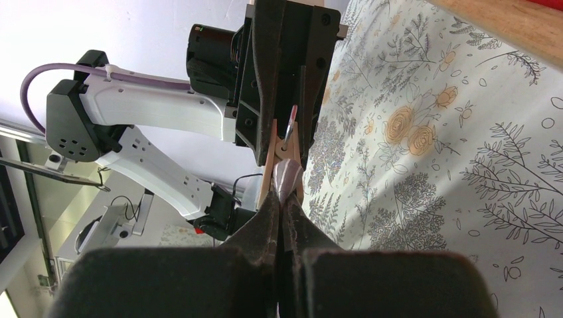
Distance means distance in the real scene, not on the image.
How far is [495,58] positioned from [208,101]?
0.273 metres

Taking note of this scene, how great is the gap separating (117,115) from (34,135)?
0.677 m

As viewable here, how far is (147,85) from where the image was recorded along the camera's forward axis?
346 millimetres

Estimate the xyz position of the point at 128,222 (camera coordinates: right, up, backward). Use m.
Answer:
(-0.502, -0.193, -0.923)

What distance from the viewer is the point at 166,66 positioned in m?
0.677

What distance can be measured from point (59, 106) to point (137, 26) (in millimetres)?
385

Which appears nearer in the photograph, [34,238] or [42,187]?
[42,187]

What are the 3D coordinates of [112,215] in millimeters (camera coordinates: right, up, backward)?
(-506, -157, -843)

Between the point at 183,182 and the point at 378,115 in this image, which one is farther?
the point at 183,182

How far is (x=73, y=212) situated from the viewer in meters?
3.321

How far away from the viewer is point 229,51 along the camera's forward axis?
0.285 meters

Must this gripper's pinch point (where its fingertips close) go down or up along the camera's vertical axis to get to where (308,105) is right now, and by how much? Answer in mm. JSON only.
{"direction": "up", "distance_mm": 54}

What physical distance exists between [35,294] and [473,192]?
16.129ft

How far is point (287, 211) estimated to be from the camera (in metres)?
0.110

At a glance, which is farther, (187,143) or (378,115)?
(187,143)

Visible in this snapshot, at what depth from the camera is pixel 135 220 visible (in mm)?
918

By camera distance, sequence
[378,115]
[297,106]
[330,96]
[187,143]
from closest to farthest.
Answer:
[297,106] → [378,115] → [330,96] → [187,143]

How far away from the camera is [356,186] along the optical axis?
320 mm

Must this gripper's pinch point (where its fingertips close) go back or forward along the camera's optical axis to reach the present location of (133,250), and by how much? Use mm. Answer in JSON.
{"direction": "back", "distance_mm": 116}

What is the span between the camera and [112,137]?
1.289 ft

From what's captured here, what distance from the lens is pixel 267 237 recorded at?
0.276 ft

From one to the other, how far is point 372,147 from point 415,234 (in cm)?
11.8

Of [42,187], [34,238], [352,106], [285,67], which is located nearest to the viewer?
[285,67]

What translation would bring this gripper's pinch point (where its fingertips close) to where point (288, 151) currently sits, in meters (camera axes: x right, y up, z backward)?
(0.003, 0.024, -0.016)

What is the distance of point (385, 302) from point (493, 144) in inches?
7.76

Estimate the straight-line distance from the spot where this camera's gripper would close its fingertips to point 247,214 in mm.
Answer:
455

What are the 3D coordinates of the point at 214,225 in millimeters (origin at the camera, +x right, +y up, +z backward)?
(-132, -120, -547)
